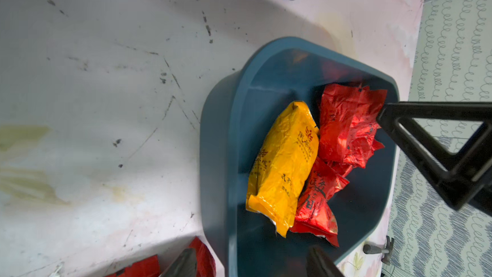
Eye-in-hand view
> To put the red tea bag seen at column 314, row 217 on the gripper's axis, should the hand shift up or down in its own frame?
Down
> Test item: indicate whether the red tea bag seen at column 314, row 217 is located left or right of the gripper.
Right
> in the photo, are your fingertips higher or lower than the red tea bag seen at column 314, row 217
Lower
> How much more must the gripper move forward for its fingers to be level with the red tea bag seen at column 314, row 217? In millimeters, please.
77 mm
